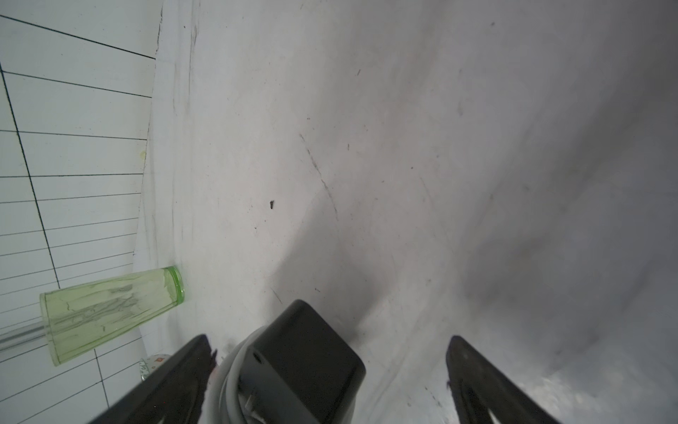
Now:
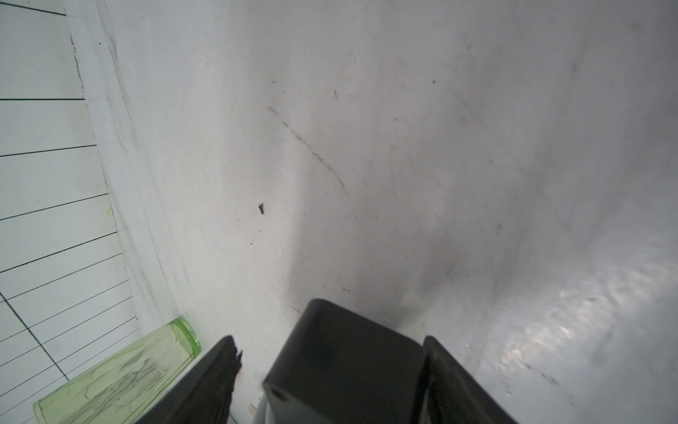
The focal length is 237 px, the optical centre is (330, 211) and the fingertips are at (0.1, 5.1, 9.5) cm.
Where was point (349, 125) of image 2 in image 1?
[351, 171]
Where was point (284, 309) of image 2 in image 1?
[265, 289]
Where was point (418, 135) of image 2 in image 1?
[394, 198]
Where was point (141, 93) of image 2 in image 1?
[205, 77]
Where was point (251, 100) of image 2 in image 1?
[289, 123]
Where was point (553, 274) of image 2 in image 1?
[454, 326]
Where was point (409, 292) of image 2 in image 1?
[364, 317]
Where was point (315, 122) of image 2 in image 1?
[329, 159]
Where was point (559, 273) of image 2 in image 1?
[458, 327]
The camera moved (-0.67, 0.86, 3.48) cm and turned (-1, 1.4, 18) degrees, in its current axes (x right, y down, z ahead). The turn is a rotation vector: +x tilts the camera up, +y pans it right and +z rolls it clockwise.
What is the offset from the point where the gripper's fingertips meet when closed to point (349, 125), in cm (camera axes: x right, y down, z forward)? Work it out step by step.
In image 1: (351, 171)
Lens distortion: small
Corrected for the turn = (351, 171) rotated by (1, -1.4, -18) degrees = (331, 163)
Shift in y = 163 - 125 = 38 px
Pixels from centre = 163 - 211 = -48 px
Depth = (focal length * move down - pixels from centre * move ahead) / shift = (237 * 0.86 - (-48) * 3.48) / 38 = (203.82 - (-167.04)) / 38 = 370.86 / 38 = 9.8 cm
Right of the camera: about 0.8 cm
Down from the camera: about -3.3 cm
From the fingertips = (right, down, depth) - fingertips = (0.8, -3.3, 9.8) - (0.1, 5.1, 9.5) = (0.7, -8.4, 0.3) cm
Between the fingers? no
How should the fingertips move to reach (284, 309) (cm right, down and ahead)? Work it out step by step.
In image 1: (265, 289)
Lens distortion: small
Corrected for the turn = (265, 289) rotated by (1, -1.4, -18) degrees = (286, 302)
Shift in y = 302 - 309 = -7 px, too small to triangulate
Depth: about 18.2 cm
Right of the camera: about -3.5 cm
Down from the camera: about 7.0 cm
From the fingertips = (right, down, depth) - fingertips = (-3.5, 7.0, 18.2) - (0.1, 5.1, 9.5) = (-3.6, 1.9, 8.7) cm
Between the fingers? no
